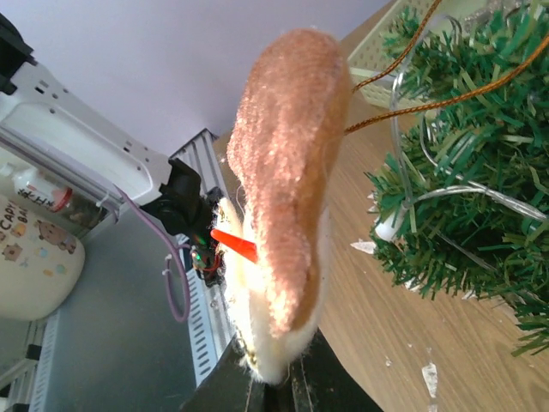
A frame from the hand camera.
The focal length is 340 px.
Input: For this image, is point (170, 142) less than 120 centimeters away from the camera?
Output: yes
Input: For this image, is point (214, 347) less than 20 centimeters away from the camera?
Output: no
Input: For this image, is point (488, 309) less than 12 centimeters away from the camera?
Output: no
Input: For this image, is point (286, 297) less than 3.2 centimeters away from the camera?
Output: no
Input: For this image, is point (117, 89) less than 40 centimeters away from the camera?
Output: no
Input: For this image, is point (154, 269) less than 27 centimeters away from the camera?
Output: no
